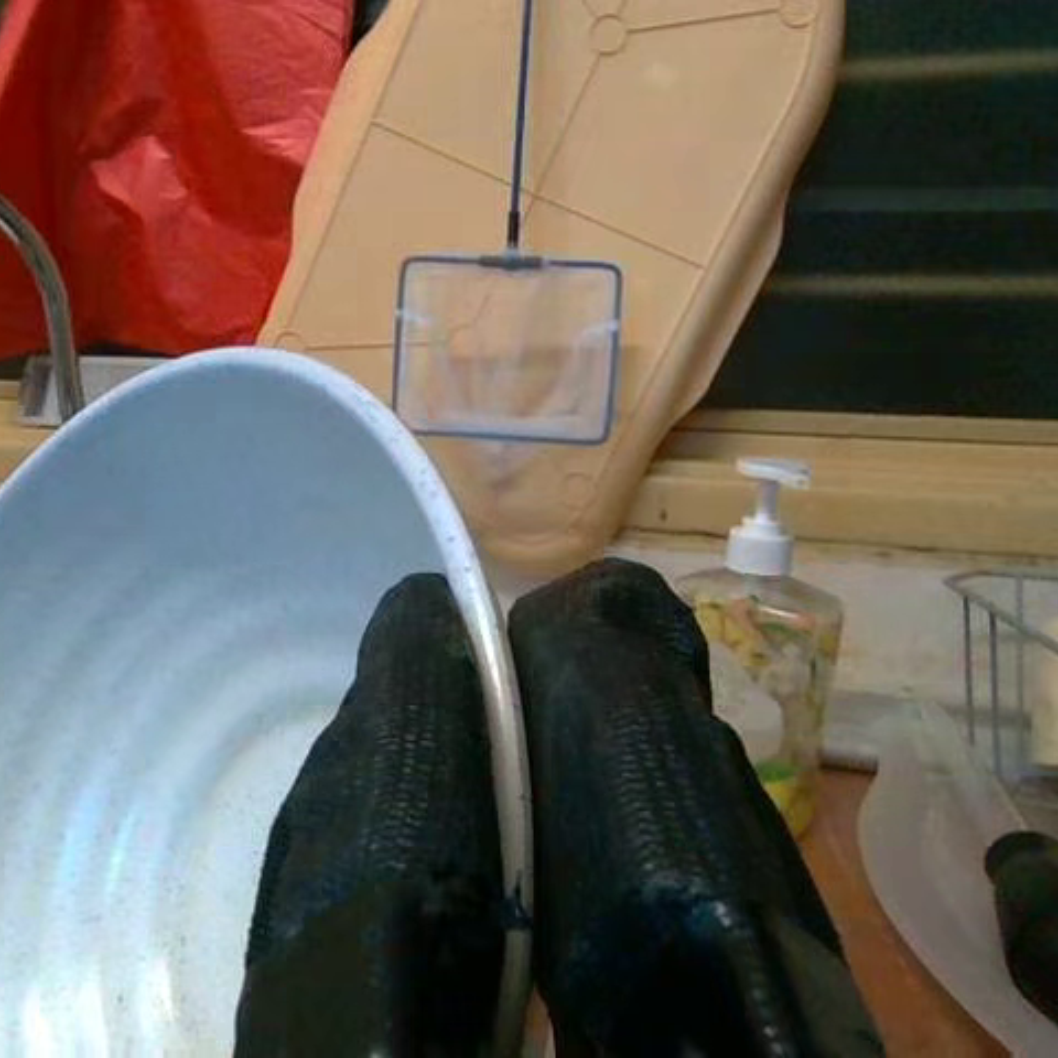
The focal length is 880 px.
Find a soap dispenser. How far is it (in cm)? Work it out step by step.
Location: (768, 622)
Edges: (741, 523), (812, 816)
Size in pixels = √((812 − 741)² + (816 − 523)²) = 301 px
Actual size ≈ 14.9 cm
Depth = focal length × actual size / size in pixels = 880 × 14.9 / 301 = 43.6 cm
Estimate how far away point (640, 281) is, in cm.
51.8
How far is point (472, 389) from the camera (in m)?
0.514
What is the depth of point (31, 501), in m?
0.178
